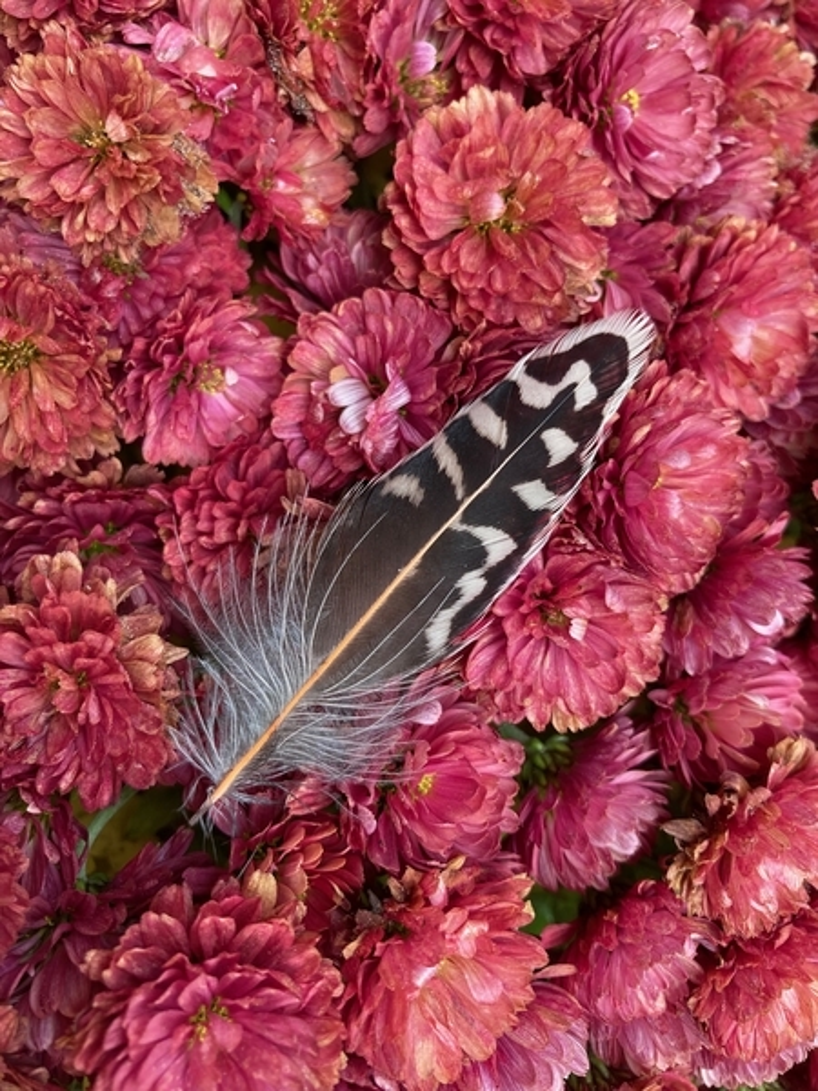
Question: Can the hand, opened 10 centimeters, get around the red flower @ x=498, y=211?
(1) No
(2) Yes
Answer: 2

